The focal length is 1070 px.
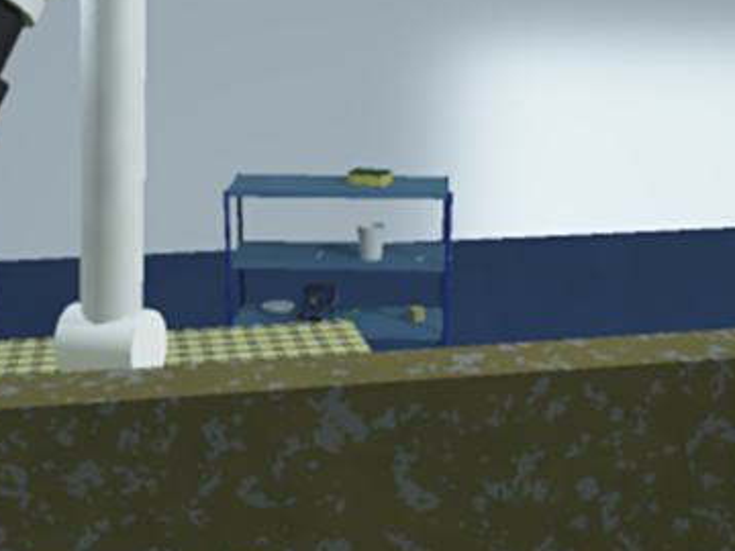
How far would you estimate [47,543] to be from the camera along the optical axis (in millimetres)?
236

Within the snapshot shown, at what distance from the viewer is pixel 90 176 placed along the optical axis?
44.16 inches

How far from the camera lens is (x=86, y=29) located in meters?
1.106

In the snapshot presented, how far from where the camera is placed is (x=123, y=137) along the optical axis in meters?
1.117

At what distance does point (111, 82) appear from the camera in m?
1.106

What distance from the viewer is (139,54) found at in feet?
3.686

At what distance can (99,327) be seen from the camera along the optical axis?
113.6 cm
